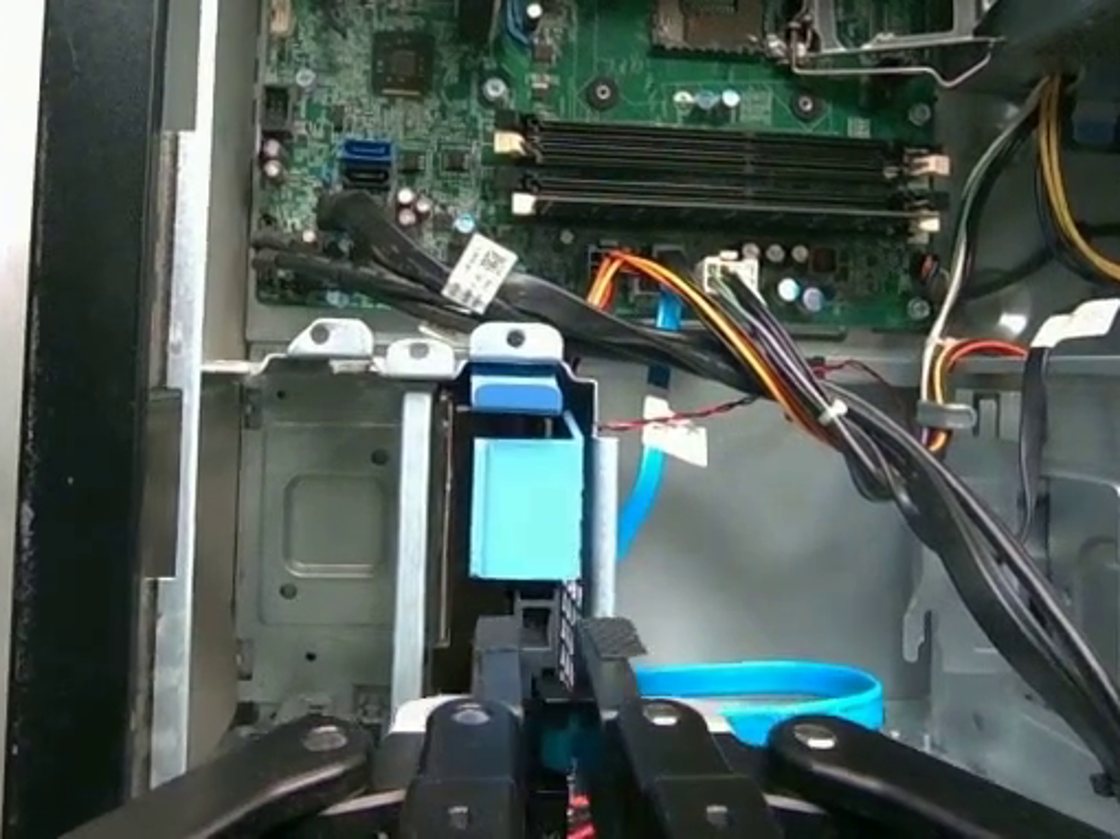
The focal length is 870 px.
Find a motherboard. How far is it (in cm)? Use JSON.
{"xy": [580, 20], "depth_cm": 31.7}
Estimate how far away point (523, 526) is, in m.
0.164
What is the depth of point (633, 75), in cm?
31.7
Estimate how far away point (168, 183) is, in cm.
15.2
